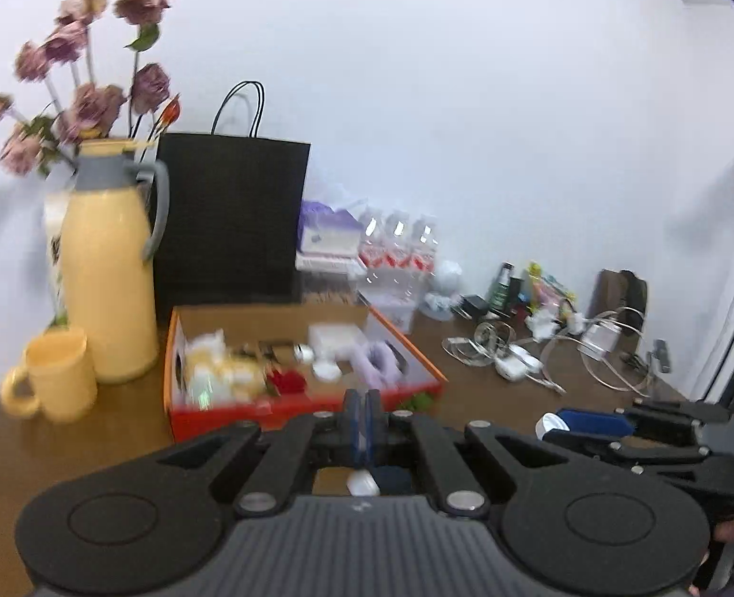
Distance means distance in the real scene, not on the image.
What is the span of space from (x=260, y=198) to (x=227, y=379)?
0.956ft

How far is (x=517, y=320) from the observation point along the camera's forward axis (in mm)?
871

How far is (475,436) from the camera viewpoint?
8.3 centimetres

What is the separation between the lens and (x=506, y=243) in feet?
2.841

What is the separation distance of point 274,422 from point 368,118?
1.858ft

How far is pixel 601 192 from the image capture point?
925mm

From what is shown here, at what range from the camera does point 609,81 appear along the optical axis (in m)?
0.771

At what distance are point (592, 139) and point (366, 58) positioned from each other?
719mm

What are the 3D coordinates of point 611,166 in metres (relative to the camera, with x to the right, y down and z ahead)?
(0.791, -0.437, 0.899)

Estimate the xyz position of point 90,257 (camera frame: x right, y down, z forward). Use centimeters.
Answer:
(-32.2, -5.1, 32.1)

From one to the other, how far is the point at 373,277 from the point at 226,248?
0.303 m

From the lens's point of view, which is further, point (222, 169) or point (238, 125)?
point (238, 125)

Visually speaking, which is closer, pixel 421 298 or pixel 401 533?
pixel 401 533

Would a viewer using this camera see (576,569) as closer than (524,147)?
Yes

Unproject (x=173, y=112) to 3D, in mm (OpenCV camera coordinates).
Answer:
(-236, -231, 347)

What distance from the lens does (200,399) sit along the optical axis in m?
0.340

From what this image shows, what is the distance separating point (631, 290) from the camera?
111.4 centimetres

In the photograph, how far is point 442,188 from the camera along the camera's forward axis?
745 mm

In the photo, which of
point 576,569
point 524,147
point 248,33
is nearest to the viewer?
point 576,569

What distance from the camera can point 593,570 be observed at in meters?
0.033

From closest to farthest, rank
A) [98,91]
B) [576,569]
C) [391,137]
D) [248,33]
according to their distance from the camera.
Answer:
1. [576,569]
2. [98,91]
3. [248,33]
4. [391,137]

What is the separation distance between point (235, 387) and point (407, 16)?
2.424ft

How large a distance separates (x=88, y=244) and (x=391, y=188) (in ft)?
1.846
